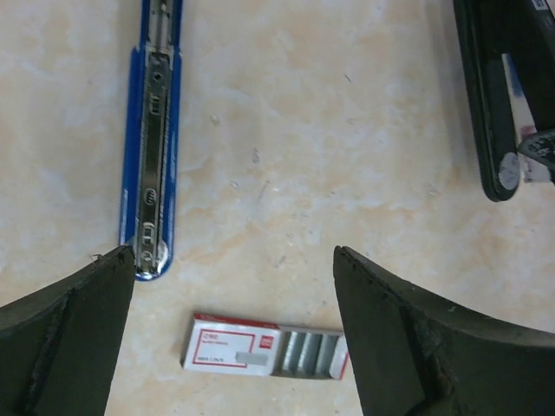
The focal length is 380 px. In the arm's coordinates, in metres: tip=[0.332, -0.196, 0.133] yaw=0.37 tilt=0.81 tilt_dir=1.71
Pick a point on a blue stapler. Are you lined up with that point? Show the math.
Blue stapler: pixel (153, 156)
Where the gripper would land if it went straight down: (195, 220)
Offset right in the image: about -0.028 m
Offset up in the image: about 0.043 m
Image right, in the arm's axes = (cos(yaw), sin(yaw)) = (cos(0.37), sin(0.37)) = (0.932, 0.362)
Image up, in the arm's axes = (-sin(yaw), cos(yaw)) = (-0.362, 0.932)
Move = offset right * image right + offset up * image up = -0.028 * (0.932, 0.362) + 0.043 * (-0.362, 0.932) = (-0.042, 0.030) m
New position = tip + move = (0.332, -0.196) + (-0.042, 0.030) = (0.290, -0.166) m
Distance to move = sqrt((-0.042)^2 + 0.030^2) = 0.052 m
Lined up (within 0.02 m)? 0.052 >= 0.02, so no
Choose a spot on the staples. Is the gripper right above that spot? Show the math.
Staples: pixel (241, 345)
Where the gripper would land if it went straight down: (195, 220)
Offset right in the image: about 0.032 m
Offset up in the image: about -0.092 m
Image right, in the arm's axes = (cos(yaw), sin(yaw)) = (cos(0.37), sin(0.37)) = (0.932, 0.362)
Image up, in the arm's axes = (-sin(yaw), cos(yaw)) = (-0.362, 0.932)
Move = offset right * image right + offset up * image up = 0.032 * (0.932, 0.362) + (-0.092) * (-0.362, 0.932) = (0.063, -0.074) m
New position = tip + move = (0.332, -0.196) + (0.063, -0.074) = (0.395, -0.270) m
Distance to move = sqrt(0.063^2 + (-0.074)^2) = 0.097 m
Lined up (within 0.02 m)? 0.097 >= 0.02, so no
